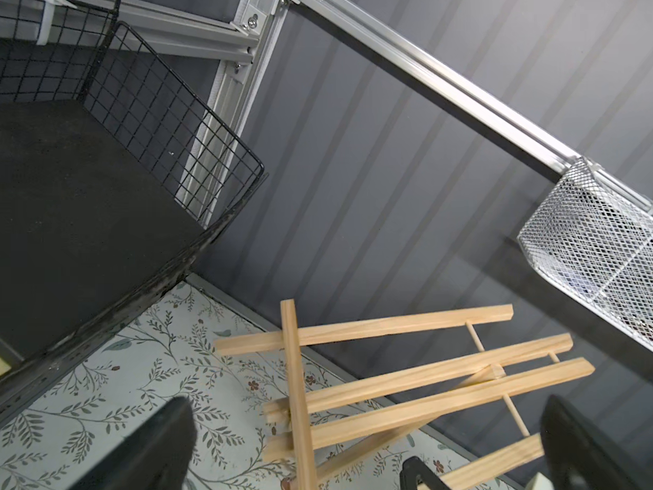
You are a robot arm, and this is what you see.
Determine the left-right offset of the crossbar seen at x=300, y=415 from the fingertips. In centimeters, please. 4.4 centimeters left
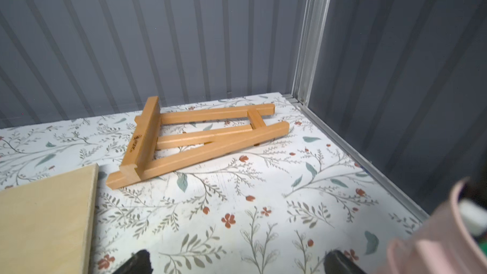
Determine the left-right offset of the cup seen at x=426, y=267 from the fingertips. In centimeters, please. 8.9 centimeters right
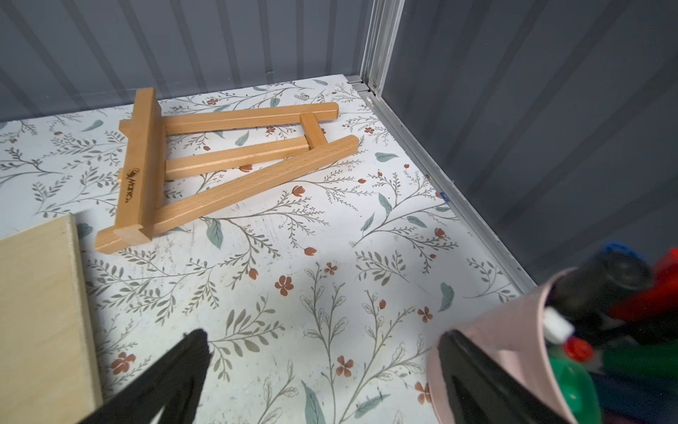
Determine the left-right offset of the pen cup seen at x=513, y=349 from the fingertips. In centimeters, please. 8.6 centimeters right
